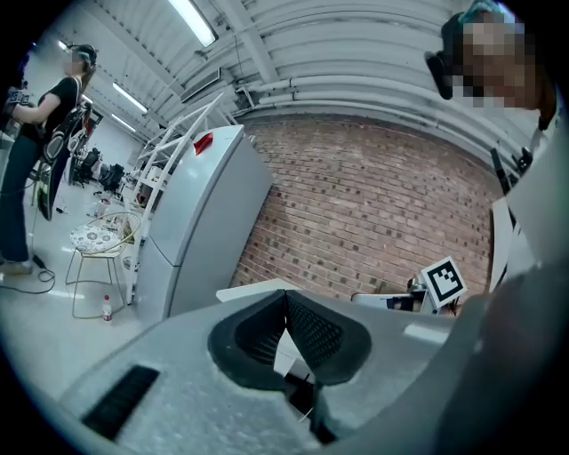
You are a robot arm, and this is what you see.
**How much farther than the grey fridge at column 200, row 223 is the spot at pixel column 292, row 240 from the camera? Answer in inches. Say it as you would aloud.**
fifteen inches

**Estimate the distance from the camera to the brick wall at column 373, row 204. Answer in inches. Say it as you would aloud.**
thirty-five inches

**What's the as-the-crow-flies distance from the brick wall at column 373, row 204 to the spot at pixel column 252, row 267? Answer in inches. Say it as you would aloud.**
forty-two inches

**What depth would a depth sensor at the camera report for the spot at pixel column 351, row 293? Answer in inches. Say it as you would aloud.**
thirty-one inches

**Any idea how far the spot at pixel column 351, row 293 is from the grey fridge at column 200, row 223? Answer in inches. Say it as you would aloud.**
forty inches

